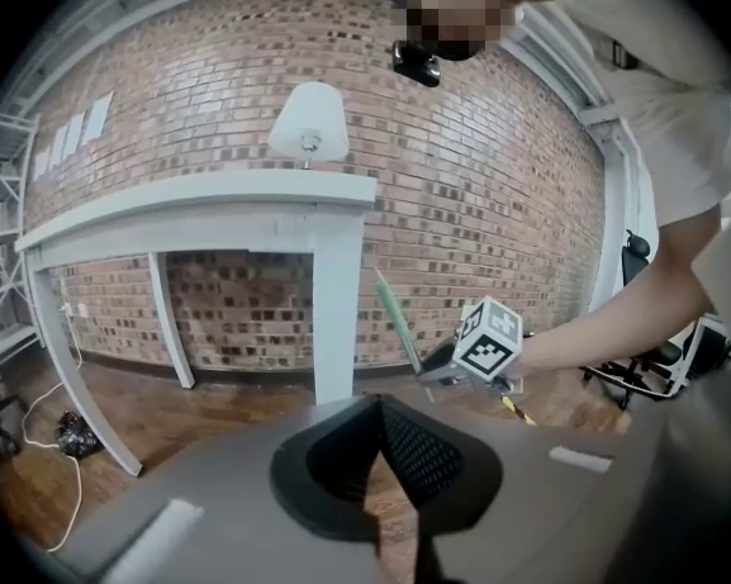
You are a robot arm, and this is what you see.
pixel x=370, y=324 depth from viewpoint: 89.5 centimetres
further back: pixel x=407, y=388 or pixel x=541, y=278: Pixel x=541, y=278
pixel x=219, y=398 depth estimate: 68.5 centimetres
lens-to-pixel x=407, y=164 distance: 71.2 centimetres
